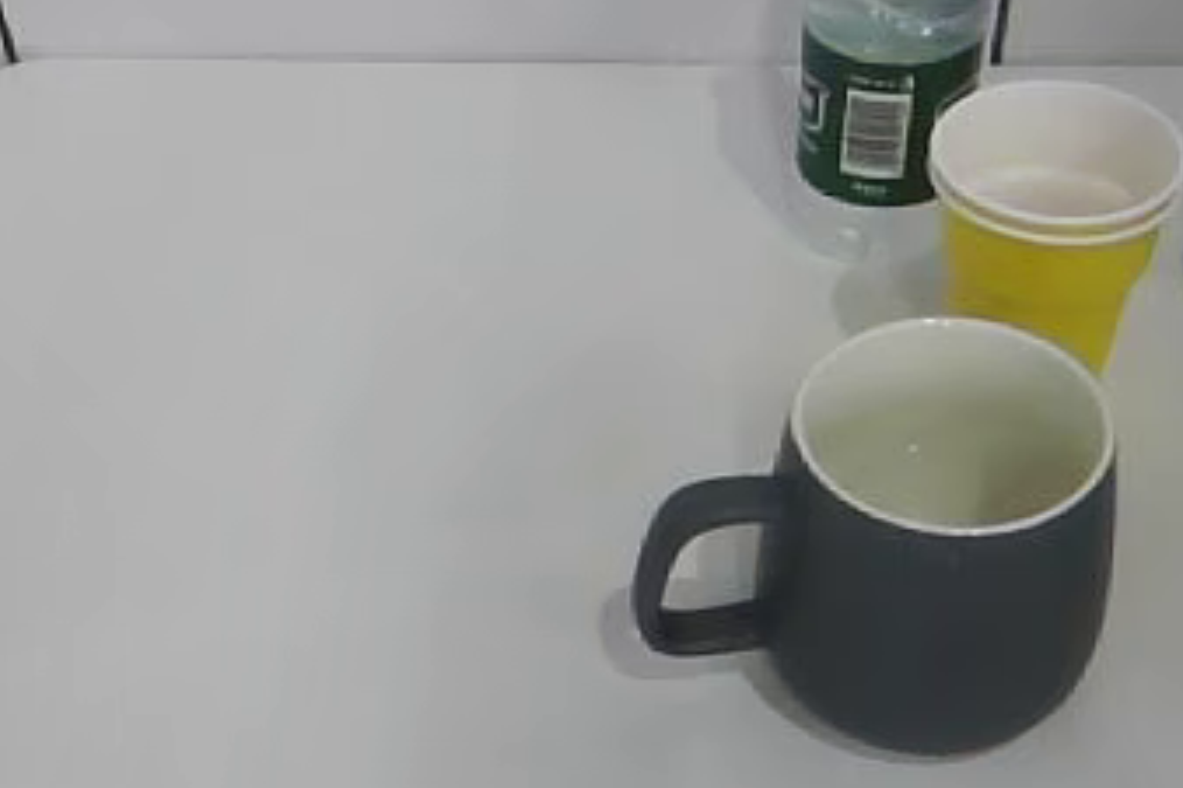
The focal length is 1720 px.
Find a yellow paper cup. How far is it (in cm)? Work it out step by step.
Pixel: (1055, 176)
Opposite edges: (934, 161), (1151, 248)
Size in pixels = √((1151 − 934)² + (248 − 161)²) = 234 px
True size ≈ 6.7 cm
Depth = focal length × true size / size in pixels = 1720 × 6.7 / 234 = 49.2 cm
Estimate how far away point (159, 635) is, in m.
0.468
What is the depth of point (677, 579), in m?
0.480
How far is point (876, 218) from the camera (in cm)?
56.6
